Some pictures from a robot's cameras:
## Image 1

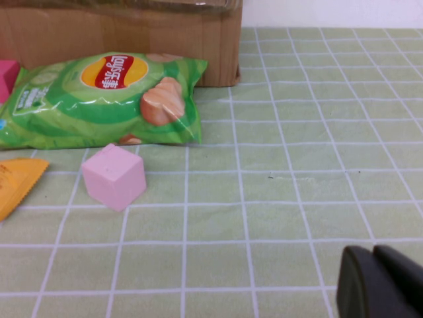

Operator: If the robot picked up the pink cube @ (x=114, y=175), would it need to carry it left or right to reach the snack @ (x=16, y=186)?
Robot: left
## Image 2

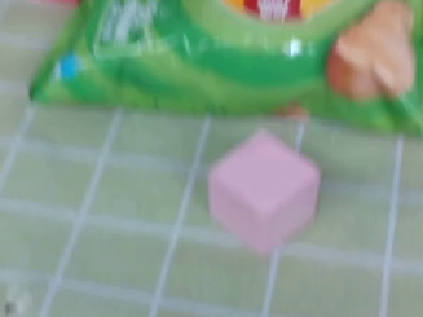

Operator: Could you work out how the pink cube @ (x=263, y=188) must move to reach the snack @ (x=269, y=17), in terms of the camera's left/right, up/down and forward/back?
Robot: 0.8 centimetres to the right, 8.3 centimetres up, 3.1 centimetres forward
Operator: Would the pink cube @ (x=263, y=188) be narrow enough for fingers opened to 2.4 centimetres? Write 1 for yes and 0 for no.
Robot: 0
